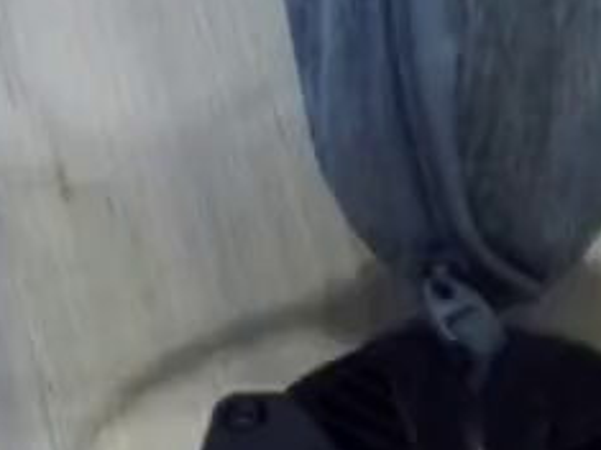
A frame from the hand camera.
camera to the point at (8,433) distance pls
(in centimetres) 27.8 centimetres.
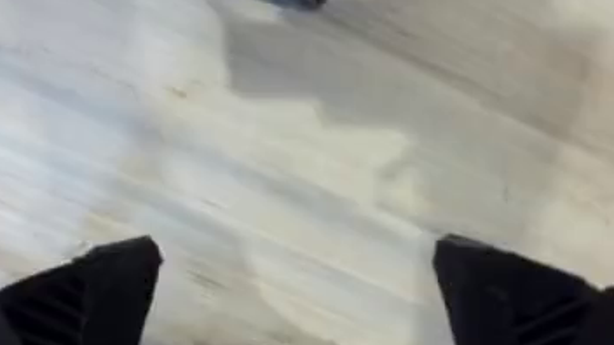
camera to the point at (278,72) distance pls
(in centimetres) 35.6 centimetres.
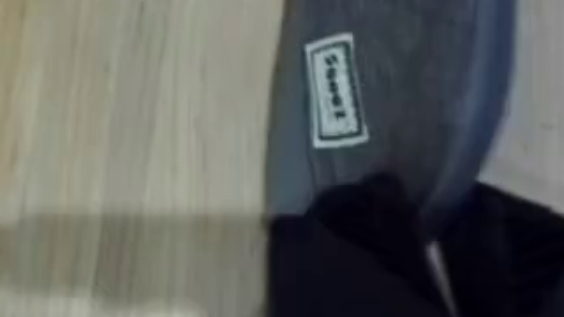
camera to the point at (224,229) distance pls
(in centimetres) 24.9 centimetres.
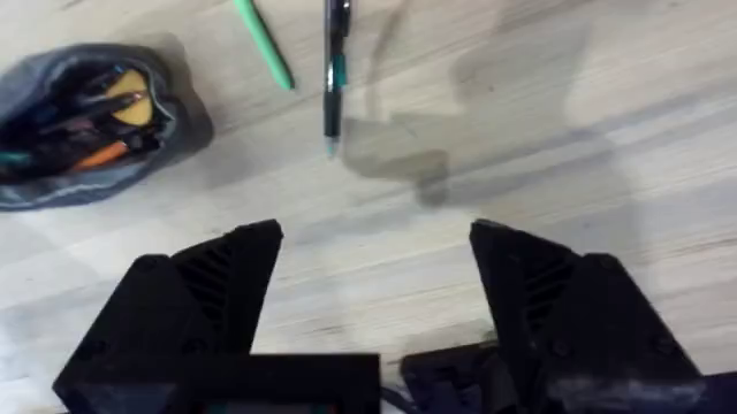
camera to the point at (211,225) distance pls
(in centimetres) 38.3 centimetres.
